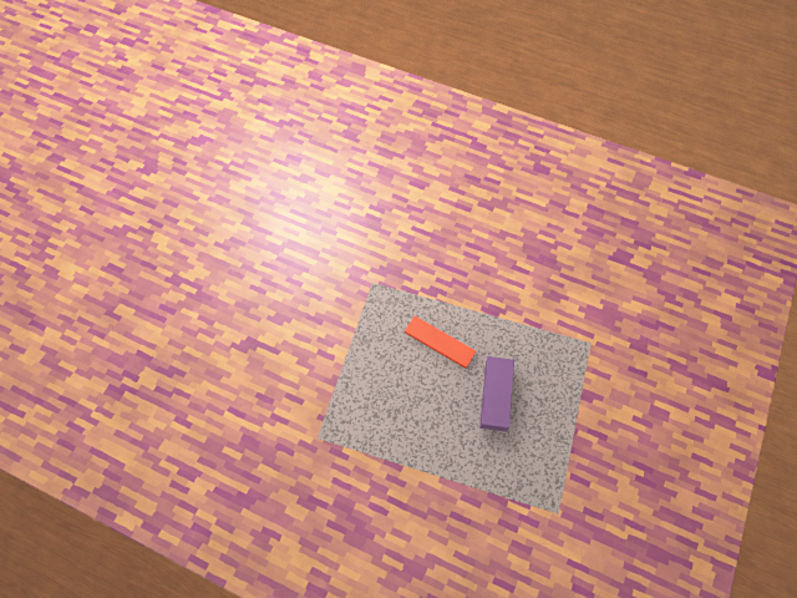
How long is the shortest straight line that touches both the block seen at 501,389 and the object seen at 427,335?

0.019 metres

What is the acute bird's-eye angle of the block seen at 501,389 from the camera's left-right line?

82 deg

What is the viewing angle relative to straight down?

23 deg

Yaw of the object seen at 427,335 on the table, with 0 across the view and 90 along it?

32 deg

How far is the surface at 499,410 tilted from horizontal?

0 deg

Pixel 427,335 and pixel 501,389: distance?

0.130 metres

